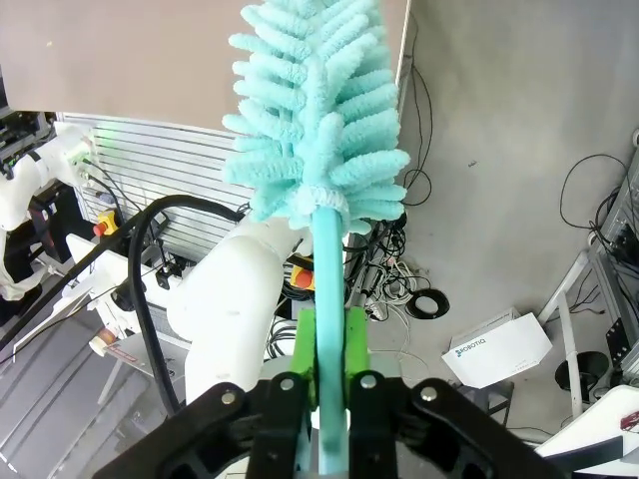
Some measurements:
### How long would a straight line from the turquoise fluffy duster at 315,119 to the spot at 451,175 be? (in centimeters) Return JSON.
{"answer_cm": 139}

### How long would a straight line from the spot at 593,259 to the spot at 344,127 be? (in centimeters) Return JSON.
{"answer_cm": 148}

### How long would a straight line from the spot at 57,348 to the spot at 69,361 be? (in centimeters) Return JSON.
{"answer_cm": 26}

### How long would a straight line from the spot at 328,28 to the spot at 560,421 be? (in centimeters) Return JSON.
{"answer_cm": 287}

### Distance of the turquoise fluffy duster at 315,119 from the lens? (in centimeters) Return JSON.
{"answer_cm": 12}

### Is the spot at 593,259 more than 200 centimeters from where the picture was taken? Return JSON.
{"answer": false}

